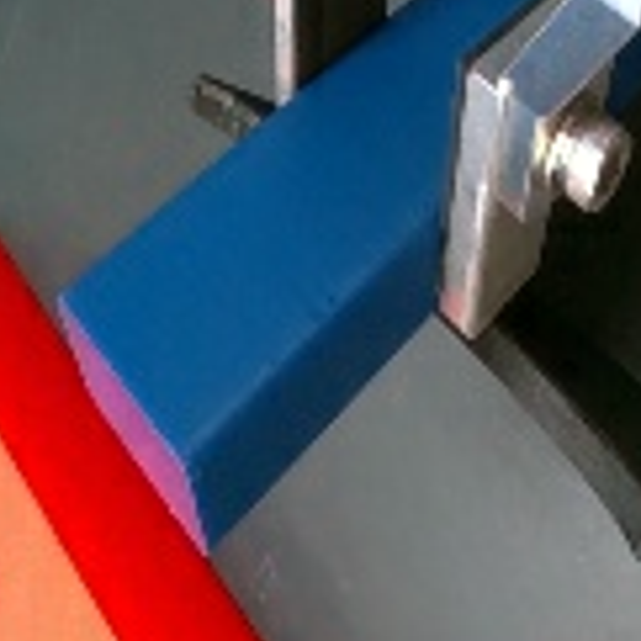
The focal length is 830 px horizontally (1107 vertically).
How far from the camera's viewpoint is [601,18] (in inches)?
4.52

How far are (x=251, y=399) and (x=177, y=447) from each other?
0.01m

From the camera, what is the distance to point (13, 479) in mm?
267

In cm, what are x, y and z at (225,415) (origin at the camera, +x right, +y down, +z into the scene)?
(-1.3, 1.0, 11.9)

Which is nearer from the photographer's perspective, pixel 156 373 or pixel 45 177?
pixel 156 373

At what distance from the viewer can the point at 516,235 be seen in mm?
132

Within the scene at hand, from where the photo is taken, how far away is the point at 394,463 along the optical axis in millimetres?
242

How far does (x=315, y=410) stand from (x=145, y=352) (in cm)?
2.8

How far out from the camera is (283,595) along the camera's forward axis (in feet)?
0.87

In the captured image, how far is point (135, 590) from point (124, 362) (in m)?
0.15

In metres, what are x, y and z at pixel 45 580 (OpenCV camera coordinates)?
(-0.085, 0.060, 0.257)

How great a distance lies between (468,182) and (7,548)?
20.3 cm

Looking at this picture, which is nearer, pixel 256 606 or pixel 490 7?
pixel 490 7

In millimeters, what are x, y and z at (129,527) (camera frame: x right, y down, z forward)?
(-63, 51, 274)

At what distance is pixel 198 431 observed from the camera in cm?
11.7

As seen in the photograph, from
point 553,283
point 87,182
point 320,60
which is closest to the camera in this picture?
point 320,60

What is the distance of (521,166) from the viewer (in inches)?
4.53

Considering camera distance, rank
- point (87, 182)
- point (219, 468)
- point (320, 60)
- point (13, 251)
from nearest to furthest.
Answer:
point (219, 468), point (320, 60), point (87, 182), point (13, 251)

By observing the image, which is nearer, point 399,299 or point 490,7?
point 399,299

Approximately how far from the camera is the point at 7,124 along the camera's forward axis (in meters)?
0.36

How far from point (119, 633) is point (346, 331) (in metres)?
0.14

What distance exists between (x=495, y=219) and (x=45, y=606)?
18.9 cm

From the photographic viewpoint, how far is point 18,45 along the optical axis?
35.3 centimetres
